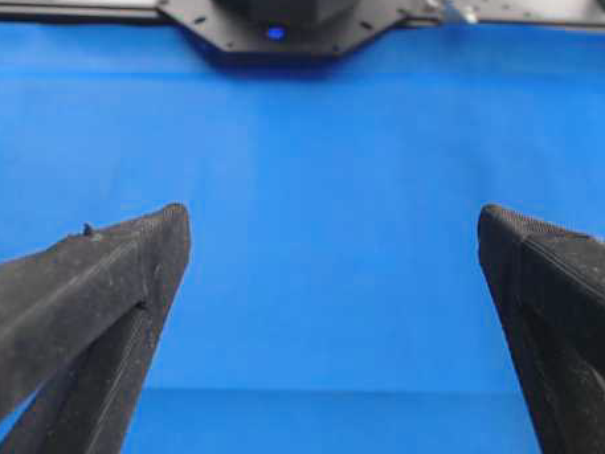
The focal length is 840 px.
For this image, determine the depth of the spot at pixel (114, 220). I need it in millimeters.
519 mm
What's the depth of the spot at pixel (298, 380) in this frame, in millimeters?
452 mm
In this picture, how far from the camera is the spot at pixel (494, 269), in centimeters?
15.3 cm
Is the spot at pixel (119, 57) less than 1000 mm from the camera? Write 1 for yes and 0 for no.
1
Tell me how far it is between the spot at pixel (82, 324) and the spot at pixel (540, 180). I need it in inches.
19.1 in
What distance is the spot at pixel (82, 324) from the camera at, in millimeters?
116 mm
